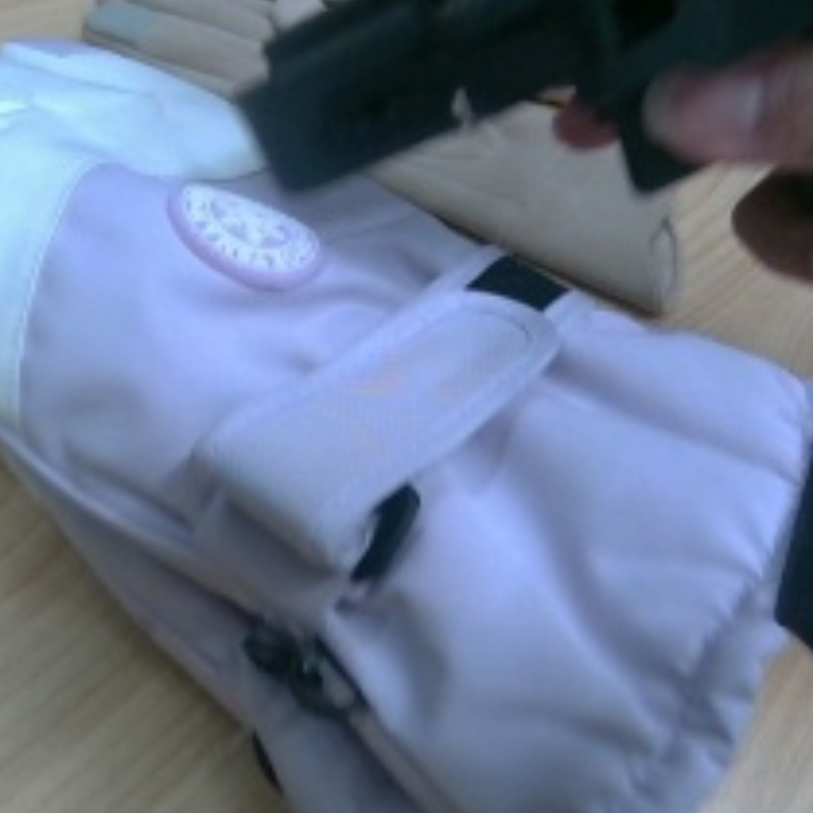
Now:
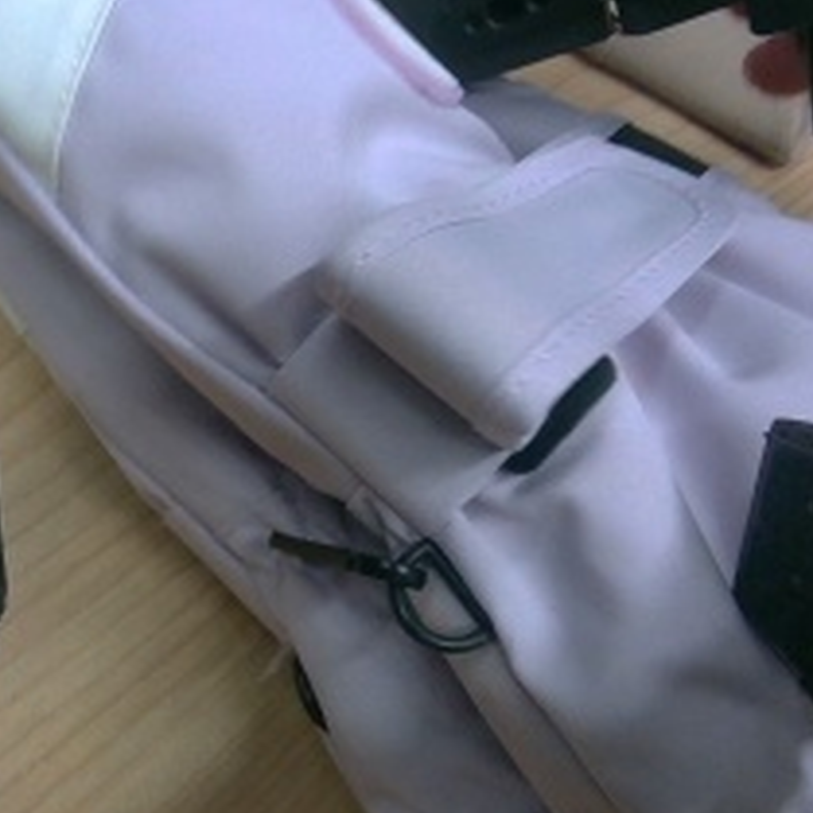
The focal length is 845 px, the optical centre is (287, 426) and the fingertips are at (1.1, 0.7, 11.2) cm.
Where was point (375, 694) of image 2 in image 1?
[312, 757]
